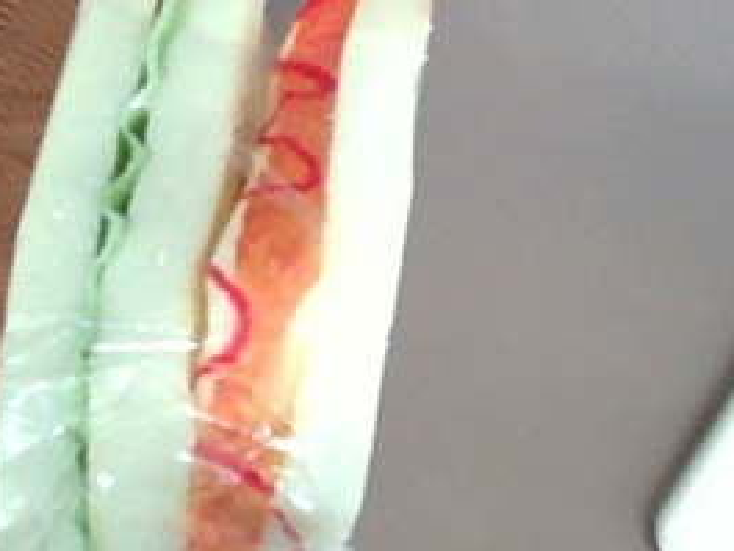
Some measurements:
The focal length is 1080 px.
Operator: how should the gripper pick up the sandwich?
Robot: grip it gently across its sides so the soft bread doesn't get squashed.
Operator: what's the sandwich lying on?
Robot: a plain grey surface
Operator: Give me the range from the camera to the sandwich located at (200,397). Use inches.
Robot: 4.7 inches.
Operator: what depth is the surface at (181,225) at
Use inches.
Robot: 5.0 inches.
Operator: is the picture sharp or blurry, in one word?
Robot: blurry
